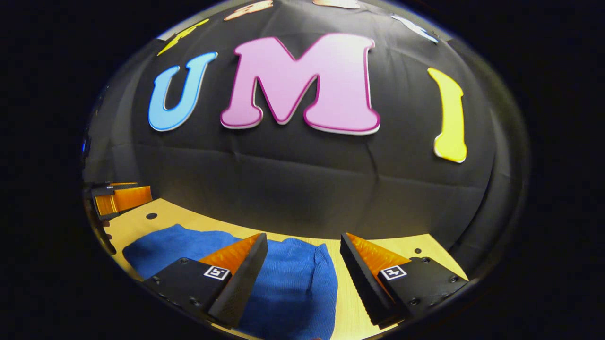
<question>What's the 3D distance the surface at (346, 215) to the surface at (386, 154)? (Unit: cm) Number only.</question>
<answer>18.7</answer>
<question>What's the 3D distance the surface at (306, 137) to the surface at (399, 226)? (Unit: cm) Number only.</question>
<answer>37.3</answer>
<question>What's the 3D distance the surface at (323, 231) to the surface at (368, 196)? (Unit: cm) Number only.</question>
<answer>16.1</answer>
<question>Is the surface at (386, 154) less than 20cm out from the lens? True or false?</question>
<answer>false</answer>
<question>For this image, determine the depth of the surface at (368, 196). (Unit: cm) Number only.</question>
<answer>31.9</answer>
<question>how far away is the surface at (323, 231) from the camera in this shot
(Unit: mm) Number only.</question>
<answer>374</answer>
